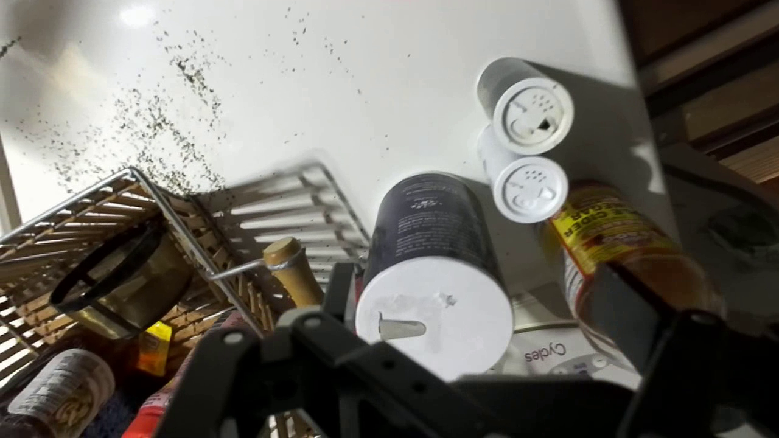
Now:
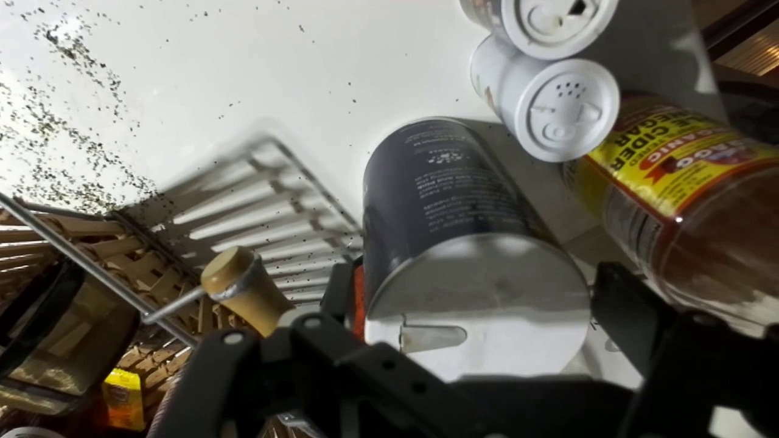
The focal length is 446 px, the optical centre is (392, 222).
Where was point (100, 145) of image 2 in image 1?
[192, 145]
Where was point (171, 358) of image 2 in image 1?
[200, 320]
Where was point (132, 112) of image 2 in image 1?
[223, 127]
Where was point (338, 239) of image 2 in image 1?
[354, 250]
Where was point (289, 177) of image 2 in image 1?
[327, 195]
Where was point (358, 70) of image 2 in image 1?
[394, 127]
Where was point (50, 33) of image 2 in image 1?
[181, 62]
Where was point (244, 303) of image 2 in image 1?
[289, 275]
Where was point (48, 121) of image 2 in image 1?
[161, 122]
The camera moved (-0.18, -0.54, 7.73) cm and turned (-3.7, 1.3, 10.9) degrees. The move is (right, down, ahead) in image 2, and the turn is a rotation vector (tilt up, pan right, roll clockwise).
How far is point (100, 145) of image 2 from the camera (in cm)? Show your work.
In image 1: (192, 145)
Lens distortion: small
Corrected for the turn = (192, 145) rotated by (3.7, -1.3, -10.9) degrees = (164, 155)
Parallax in x = 164 - 100 = 64 px
Pixels from centre = 164 - 392 = -228 px
Depth = (focal length × move right - pixels from centre × move ahead) / parallax = (446 × (-0.18) - (-228) × 7.73) / 64 = (-80.28 - (-1762.44)) / 64 = 1682.16 / 64 = 26.3 cm
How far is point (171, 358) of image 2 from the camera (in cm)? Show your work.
In image 1: (200, 320)
Lens distortion: small
Corrected for the turn = (200, 320) rotated by (3.7, -1.3, -10.9) degrees = (210, 326)
Parallax in x = 210 - 171 = 39 px
Pixels from centre = 210 - 392 = -182 px
Depth = (focal length × move right - pixels from centre × move ahead) / parallax = (446 × (-0.18) - (-182) × 7.73) / 39 = (-80.28 - (-1406.86)) / 39 = 1326.58 / 39 = 34.0 cm
